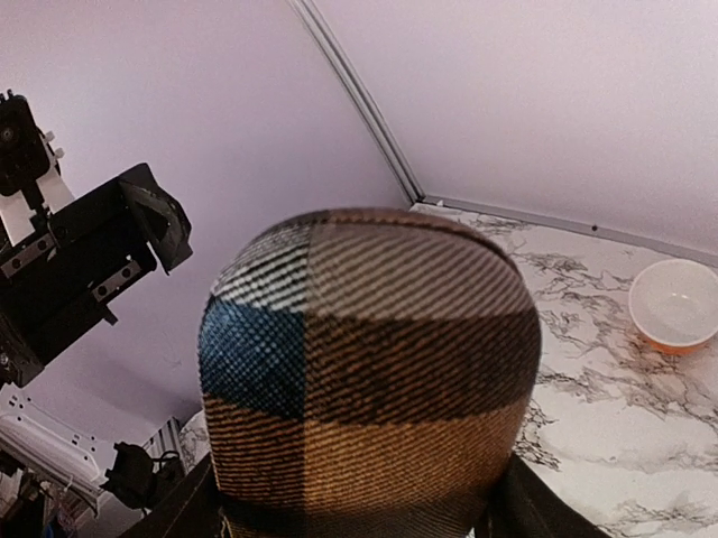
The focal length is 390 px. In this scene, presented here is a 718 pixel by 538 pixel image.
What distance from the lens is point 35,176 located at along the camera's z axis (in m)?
0.165

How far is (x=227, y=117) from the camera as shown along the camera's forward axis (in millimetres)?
648

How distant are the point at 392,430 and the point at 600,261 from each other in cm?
52.8

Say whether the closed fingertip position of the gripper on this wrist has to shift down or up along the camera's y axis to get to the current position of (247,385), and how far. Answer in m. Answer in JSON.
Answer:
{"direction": "up", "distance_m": 0.034}

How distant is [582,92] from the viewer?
0.396 meters

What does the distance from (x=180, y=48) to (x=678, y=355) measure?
33.81 inches

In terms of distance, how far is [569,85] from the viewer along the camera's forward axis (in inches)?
15.96

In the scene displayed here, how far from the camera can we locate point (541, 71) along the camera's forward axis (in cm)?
42.3

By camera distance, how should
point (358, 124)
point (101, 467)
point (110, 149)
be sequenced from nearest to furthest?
1. point (101, 467)
2. point (110, 149)
3. point (358, 124)

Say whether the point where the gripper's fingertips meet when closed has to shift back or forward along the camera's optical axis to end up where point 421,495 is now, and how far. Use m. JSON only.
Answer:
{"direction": "back", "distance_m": 0.032}

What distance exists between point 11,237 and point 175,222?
11.1 centimetres

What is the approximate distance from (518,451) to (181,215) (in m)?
0.382

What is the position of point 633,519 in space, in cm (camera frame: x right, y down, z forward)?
(25.4, 22.7, 22.9)

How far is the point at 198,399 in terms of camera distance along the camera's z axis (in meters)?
0.731

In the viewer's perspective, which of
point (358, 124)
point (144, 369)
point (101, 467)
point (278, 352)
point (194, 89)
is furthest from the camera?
point (358, 124)

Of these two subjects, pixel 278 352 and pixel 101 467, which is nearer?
pixel 278 352

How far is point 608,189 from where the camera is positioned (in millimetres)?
464

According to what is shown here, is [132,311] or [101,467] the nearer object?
[101,467]

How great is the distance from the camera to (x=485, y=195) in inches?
27.89

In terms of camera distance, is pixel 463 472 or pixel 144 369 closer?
pixel 463 472

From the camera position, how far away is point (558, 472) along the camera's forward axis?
30.7 centimetres

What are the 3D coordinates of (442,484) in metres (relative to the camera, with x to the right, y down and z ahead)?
(0.017, 0.040, 0.061)

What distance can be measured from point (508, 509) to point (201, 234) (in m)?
0.688

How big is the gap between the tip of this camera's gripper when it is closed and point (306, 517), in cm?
3.4

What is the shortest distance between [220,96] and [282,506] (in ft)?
2.317

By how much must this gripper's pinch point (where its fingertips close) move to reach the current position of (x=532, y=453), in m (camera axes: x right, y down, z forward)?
(0.187, 0.141, 0.244)

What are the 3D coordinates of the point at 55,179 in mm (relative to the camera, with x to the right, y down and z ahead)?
(-172, -51, 177)
